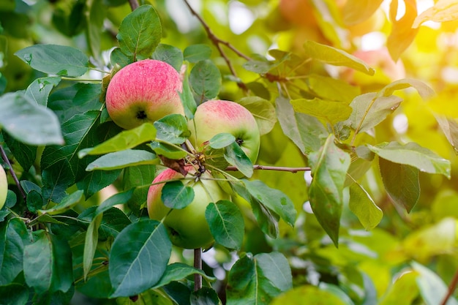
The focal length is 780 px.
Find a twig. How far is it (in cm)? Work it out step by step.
Location: (273, 168)
Edge pixels: (226, 167), (311, 170)
Size in the image = √((311 − 226)² + (170 − 167)²) = 85 px
Physical size ≈ 7.3 cm
Distance = focal length × physical size ÷ size in the image = 780 × 7.3 ÷ 85 = 67.0 cm
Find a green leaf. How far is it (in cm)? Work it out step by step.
Location: (328, 186)
Edge pixels: (331, 134), (333, 243)
Size in the image = √((333 − 331)² + (243 − 134)²) = 109 px
Physical size ≈ 8.1 cm
Distance = focal length × physical size ÷ size in the image = 780 × 8.1 ÷ 109 = 58.0 cm
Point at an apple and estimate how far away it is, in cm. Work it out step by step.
Location: (188, 216)
Edge pixels: (170, 168), (199, 247)
Size in the image = √((199 − 170)² + (247 − 168)²) = 84 px
Physical size ≈ 7.0 cm
Distance = focal length × physical size ÷ size in the image = 780 × 7.0 ÷ 84 = 65.0 cm
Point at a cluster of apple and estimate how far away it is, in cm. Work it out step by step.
Location: (208, 121)
Edge pixels: (146, 59), (214, 241)
Size in the image = √((214 − 146)² + (241 − 59)²) = 194 px
Physical size ≈ 16.8 cm
Distance = focal length × physical size ÷ size in the image = 780 × 16.8 ÷ 194 = 67.5 cm
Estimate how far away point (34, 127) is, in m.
0.509
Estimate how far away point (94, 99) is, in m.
0.741
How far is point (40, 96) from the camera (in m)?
0.673
